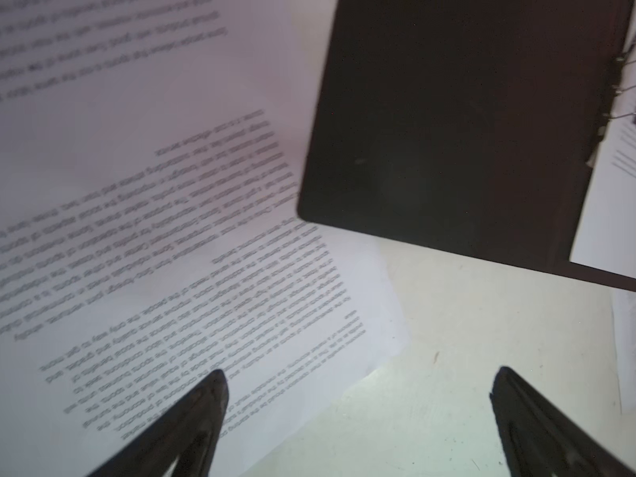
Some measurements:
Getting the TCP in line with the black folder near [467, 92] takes 8.1 cm to the right and 8.8 cm up.
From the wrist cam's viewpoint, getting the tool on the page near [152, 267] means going up.
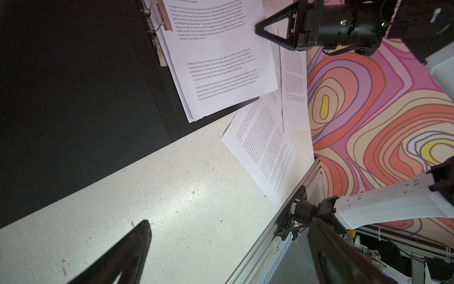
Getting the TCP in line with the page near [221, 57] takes 1.0 cm to the left and 8.3 cm up.
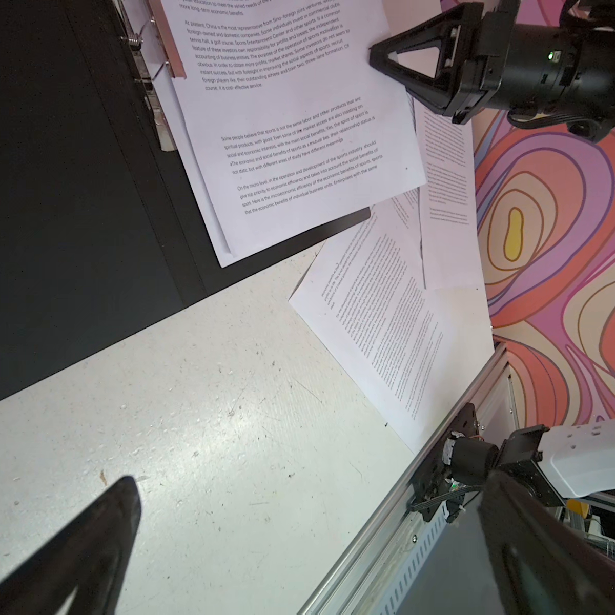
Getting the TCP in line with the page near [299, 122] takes 0.3 cm to the left and 8.4 cm up.
